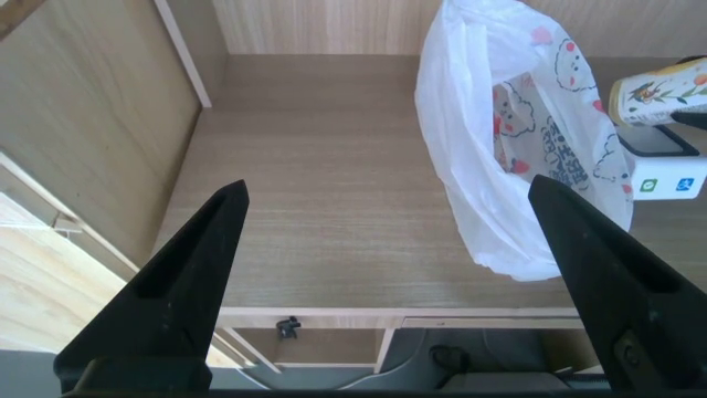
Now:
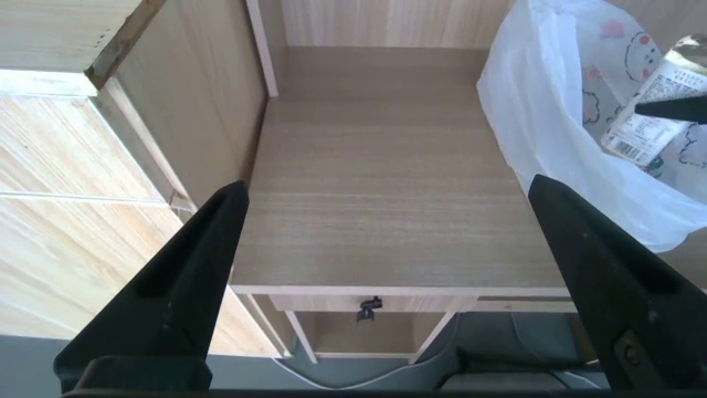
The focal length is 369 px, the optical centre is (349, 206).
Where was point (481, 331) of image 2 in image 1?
[449, 339]
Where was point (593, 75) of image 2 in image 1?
[527, 83]
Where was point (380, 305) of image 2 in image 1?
[299, 324]
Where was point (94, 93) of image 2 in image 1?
out of view
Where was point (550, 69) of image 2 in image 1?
[458, 81]
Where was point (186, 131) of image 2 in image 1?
[70, 151]
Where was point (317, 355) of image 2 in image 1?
[278, 365]
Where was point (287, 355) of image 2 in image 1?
[251, 365]
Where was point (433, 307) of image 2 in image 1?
[363, 325]
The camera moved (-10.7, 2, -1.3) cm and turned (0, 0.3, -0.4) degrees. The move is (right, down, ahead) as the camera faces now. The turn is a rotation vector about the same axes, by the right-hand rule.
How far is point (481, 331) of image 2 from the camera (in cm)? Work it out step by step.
Match in image 1: (449, 339)
Lens distortion: small
Corrected for the turn = (449, 339) rotated by (0, -0.3, 0.4) degrees = (446, 340)
Disparity in x = 446 - 481 = -35 px
Pixels from centre = 446 - 349 = 97 px
Depth = (focal length * move right - pixels from centre * move ahead) / disparity = (369 * (-10.7) - 97 * (-1.3)) / (-35) = (-3948.3 - (-126.1)) / (-35) = -3822.2 / (-35) = 109.2 cm
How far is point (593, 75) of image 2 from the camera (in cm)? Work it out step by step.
Match in image 1: (527, 83)
Lens distortion: small
Corrected for the turn = (527, 83) rotated by (0, -0.3, 0.4) degrees = (525, 85)
Disparity in x = 525 - 593 = -68 px
Pixels from centre = 525 - 349 = 176 px
Depth = (focal length * move right - pixels from centre * move ahead) / disparity = (369 * (-10.7) - 176 * (-1.3)) / (-68) = (-3948.3 - (-228.8)) / (-68) = -3719.5 / (-68) = 54.7 cm
